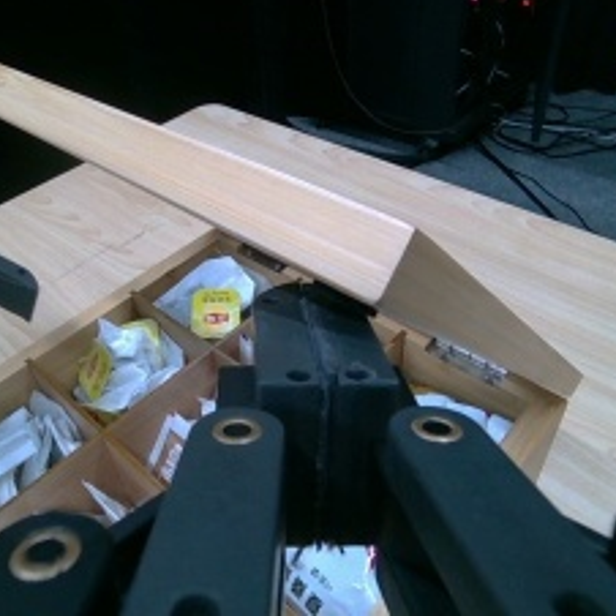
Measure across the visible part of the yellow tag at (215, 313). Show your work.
Real size: about 2.7 cm
Opposite edges: (192, 313), (238, 313)
Size in pixels = 238 - 192 = 46 px
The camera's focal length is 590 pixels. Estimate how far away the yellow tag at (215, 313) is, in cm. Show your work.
Distance = focal length * real size / size in pixels = 590 * 2.7 / 46 = 34.6 cm
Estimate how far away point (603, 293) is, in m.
0.410
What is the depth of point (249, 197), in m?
0.090
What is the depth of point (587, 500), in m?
0.302
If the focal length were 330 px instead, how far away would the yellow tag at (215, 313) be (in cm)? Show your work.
Distance = focal length * real size / size in pixels = 330 * 2.7 / 46 = 19.4 cm
